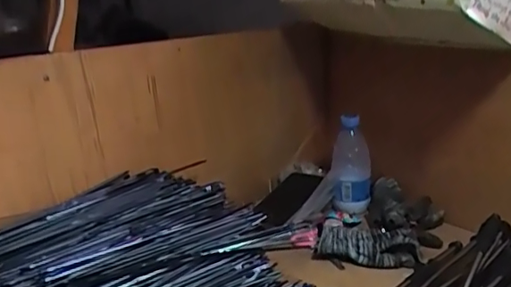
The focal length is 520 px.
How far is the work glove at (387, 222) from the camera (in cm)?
73.8
